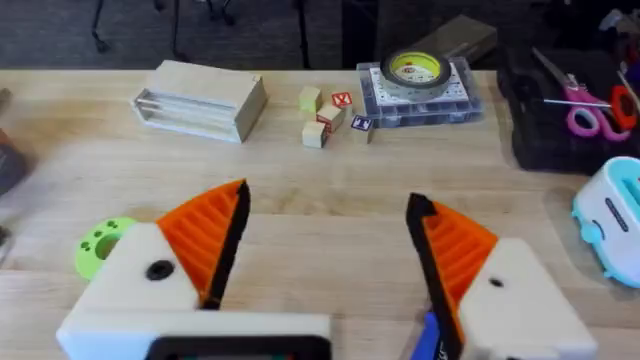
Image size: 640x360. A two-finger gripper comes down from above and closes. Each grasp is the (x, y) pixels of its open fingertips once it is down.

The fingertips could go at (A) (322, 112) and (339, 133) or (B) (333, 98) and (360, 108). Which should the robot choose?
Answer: A

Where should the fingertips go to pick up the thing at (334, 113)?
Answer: [[311, 120], [343, 131]]

